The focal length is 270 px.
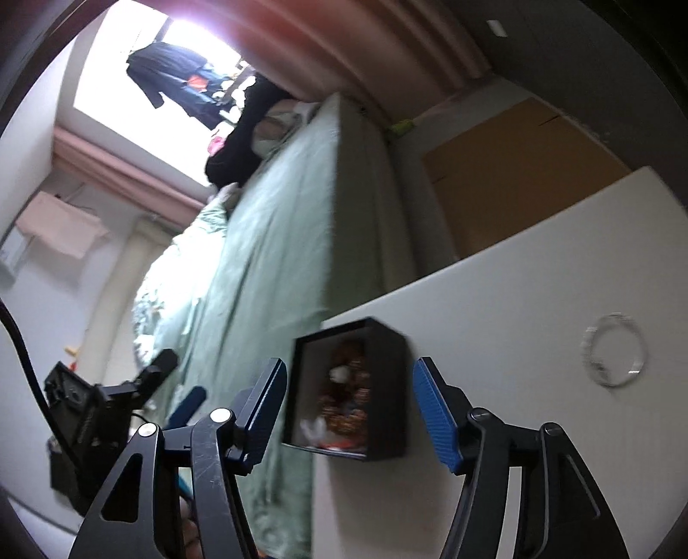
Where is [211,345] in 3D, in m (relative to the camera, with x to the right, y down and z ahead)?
(-0.389, 0.144, 0.680)

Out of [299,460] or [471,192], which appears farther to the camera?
[471,192]

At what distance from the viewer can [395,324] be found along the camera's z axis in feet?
0.868

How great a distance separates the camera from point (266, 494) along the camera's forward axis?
0.946 feet

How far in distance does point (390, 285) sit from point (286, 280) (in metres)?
0.228

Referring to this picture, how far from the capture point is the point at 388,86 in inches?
42.29

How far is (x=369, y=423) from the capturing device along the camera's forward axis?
0.180 meters

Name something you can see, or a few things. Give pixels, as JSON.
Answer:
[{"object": "bangle", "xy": [612, 351]}]

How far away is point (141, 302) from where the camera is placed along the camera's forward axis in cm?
99.2

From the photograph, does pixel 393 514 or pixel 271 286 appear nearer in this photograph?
pixel 393 514

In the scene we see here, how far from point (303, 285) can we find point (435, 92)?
1.369 metres

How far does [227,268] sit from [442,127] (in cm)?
119.3

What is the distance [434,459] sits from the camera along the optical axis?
173mm

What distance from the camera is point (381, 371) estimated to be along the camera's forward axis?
207 millimetres

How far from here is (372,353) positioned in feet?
0.682

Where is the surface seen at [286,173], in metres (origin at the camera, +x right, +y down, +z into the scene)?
(-0.230, -0.458, 0.902)

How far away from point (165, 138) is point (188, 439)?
2.331 metres

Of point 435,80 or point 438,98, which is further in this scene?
point 438,98
